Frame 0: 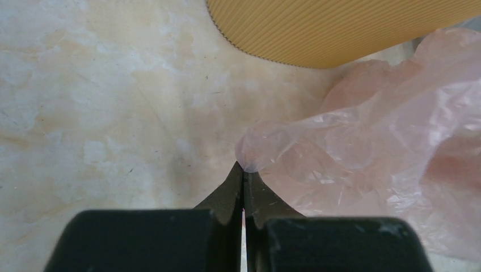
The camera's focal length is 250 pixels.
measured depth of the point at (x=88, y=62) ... 18 centimeters
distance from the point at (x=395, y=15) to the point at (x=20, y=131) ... 26 centimeters
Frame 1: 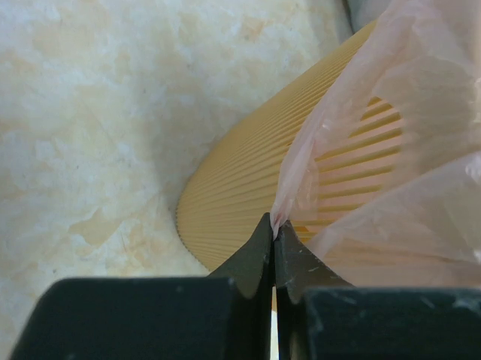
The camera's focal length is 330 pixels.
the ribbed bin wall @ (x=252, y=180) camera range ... 22 centimeters
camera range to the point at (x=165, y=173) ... 35 centimeters
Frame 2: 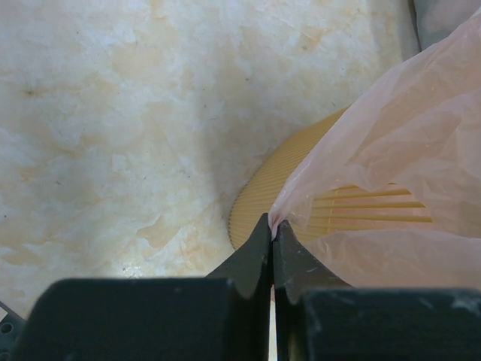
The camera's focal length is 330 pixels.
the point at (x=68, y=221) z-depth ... 31 centimeters
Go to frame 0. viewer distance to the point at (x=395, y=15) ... 17 centimeters
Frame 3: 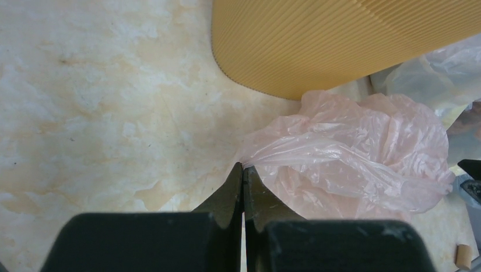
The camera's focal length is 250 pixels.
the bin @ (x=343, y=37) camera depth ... 24 centimeters
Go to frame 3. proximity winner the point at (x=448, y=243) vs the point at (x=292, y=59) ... the point at (x=292, y=59)
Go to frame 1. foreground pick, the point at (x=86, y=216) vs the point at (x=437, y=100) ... the point at (x=437, y=100)
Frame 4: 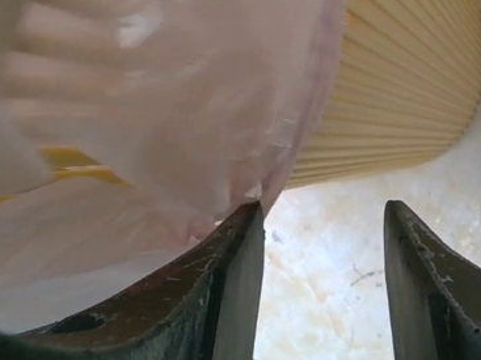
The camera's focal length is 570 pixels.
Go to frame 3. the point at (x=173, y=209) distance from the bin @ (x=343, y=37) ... 25 centimeters
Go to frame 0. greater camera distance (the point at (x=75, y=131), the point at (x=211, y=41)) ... the point at (x=211, y=41)
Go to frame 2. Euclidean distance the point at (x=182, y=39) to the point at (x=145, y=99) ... 8 centimeters
